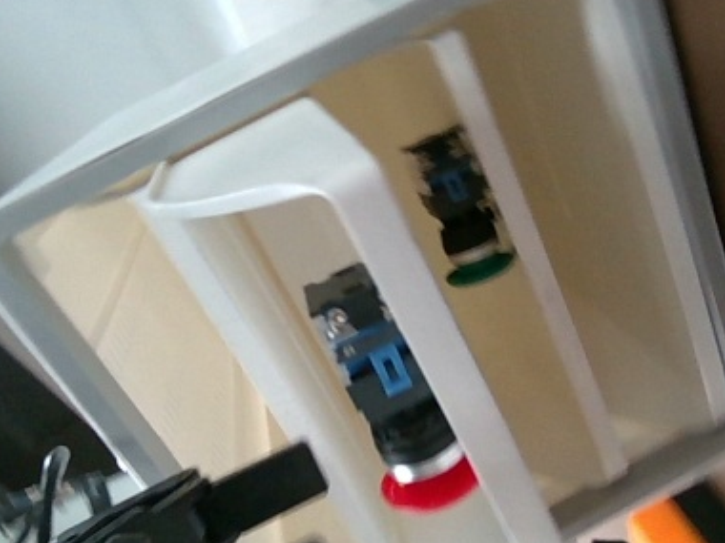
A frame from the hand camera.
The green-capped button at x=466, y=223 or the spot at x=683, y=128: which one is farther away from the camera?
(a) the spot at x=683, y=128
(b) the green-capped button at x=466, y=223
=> b
